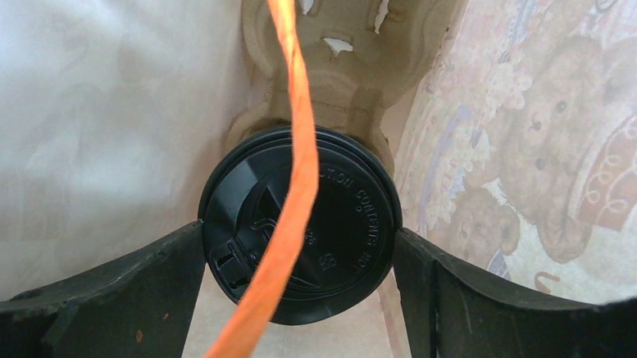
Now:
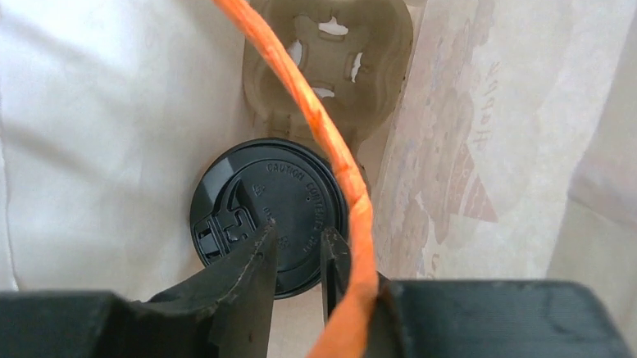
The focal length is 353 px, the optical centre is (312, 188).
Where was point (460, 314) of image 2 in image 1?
on the gripper
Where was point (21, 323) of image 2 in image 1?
on the gripper
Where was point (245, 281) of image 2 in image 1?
on the gripper
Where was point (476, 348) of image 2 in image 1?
on the gripper
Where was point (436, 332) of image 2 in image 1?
on the gripper
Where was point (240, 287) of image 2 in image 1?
on the gripper
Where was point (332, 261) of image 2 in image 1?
on the gripper
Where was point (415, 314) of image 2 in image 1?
on the gripper
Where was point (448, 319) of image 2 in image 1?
on the gripper
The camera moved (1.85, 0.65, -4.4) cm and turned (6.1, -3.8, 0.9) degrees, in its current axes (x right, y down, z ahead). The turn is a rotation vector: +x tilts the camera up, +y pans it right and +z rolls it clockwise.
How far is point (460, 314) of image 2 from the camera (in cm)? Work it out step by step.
Match in image 1: it moves with the camera, so can't triangulate
Estimated depth ≈ 3.3 cm
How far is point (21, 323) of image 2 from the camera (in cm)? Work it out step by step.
Match in image 1: it moves with the camera, so can't triangulate
Estimated depth ≈ 3.3 cm
